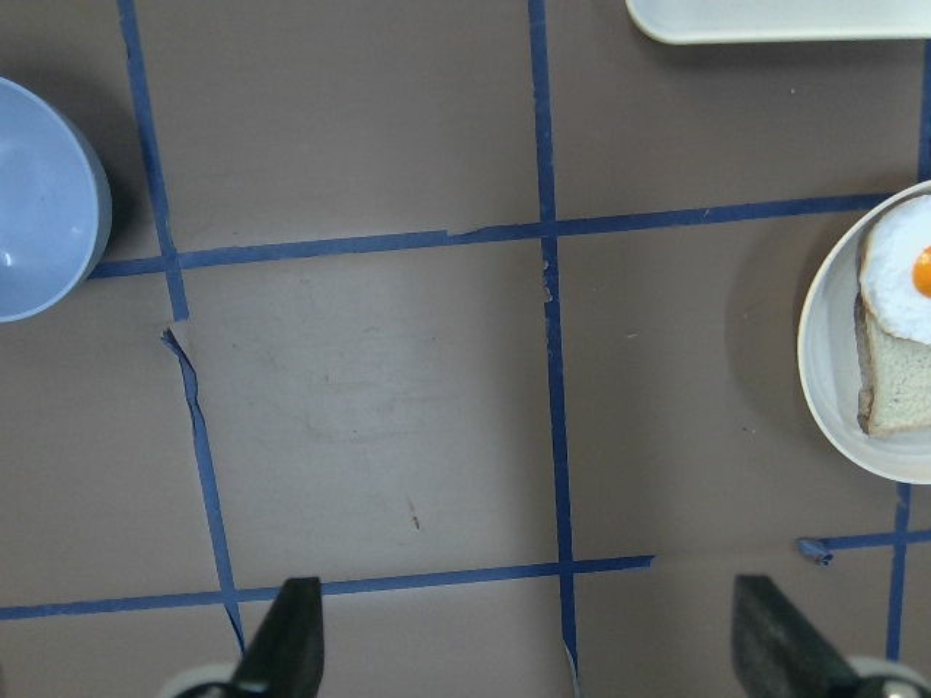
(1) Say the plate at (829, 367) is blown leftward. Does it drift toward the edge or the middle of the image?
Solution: the middle
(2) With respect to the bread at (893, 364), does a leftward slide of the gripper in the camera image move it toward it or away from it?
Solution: away from it
